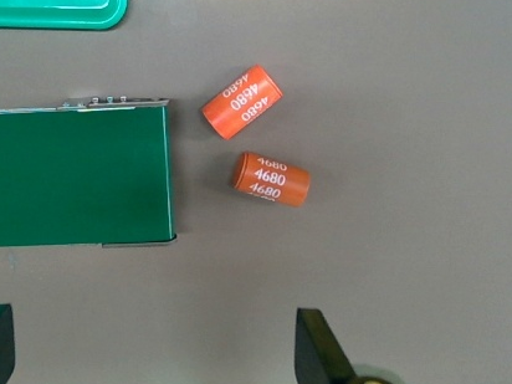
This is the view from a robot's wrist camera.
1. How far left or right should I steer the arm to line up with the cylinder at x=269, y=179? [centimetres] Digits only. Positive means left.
-10.2
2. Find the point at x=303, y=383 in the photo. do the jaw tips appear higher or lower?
higher
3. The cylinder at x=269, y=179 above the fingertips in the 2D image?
yes
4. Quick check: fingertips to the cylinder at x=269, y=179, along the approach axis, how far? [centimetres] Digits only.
37.8
